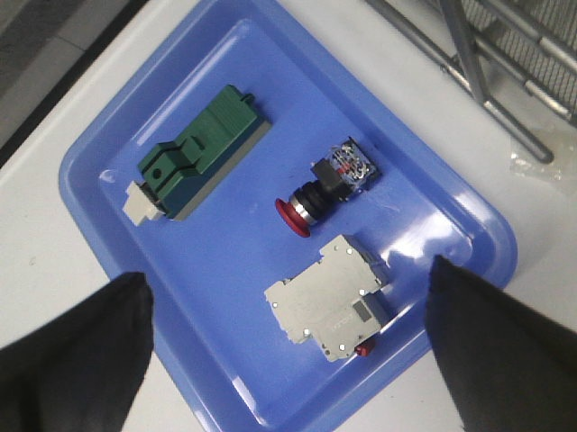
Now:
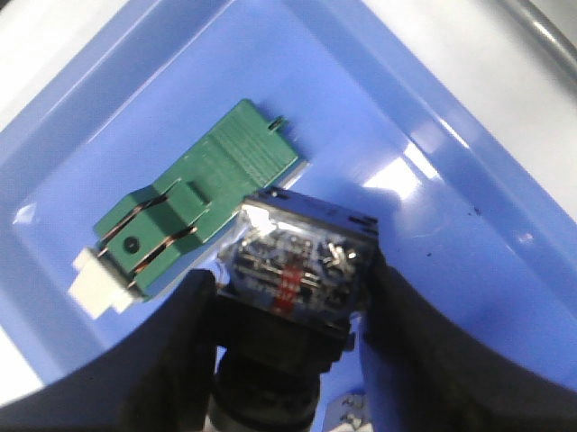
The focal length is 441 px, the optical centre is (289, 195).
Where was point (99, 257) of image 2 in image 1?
[141, 186]
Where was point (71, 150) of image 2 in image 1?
[134, 132]
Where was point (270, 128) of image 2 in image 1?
[241, 100]
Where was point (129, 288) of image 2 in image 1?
[156, 204]
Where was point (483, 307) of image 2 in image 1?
[385, 214]
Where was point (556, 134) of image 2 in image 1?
[435, 93]
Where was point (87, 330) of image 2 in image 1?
[137, 247]
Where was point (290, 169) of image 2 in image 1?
[253, 125]
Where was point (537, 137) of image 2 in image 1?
[422, 97]
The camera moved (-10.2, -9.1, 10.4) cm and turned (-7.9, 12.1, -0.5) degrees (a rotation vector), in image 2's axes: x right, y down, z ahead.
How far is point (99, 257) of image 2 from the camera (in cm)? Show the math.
In image 1: (141, 186)
Lens distortion: small
With the camera's turn undone = (141, 186) rotated by (7.9, -12.1, 0.5) degrees = (25, 118)
Disparity in y = 118 - 257 = -139 px
Pixels from centre = 118 - 195 = -77 px
Depth = (focal length × move down - pixels from centre × move ahead) / disparity = (441 × (-9.1) - (-77) × 10.4) / (-139) = (-4013.1 - (-800.8)) / (-139) = -3212.3 / (-139) = 23.1 cm
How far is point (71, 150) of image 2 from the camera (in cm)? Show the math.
In image 1: (134, 132)
Lens distortion: small
With the camera's turn undone = (134, 132) rotated by (7.9, -12.1, 0.5) degrees = (13, 56)
Disparity in y = 56 - 150 = -94 px
Pixels from centre = 56 - 195 = -139 px
Depth = (focal length × move down - pixels from centre × move ahead) / disparity = (441 × (-9.1) - (-139) × 10.4) / (-94) = (-4013.1 - (-1445.6)) / (-94) = -2567.5 / (-94) = 27.3 cm
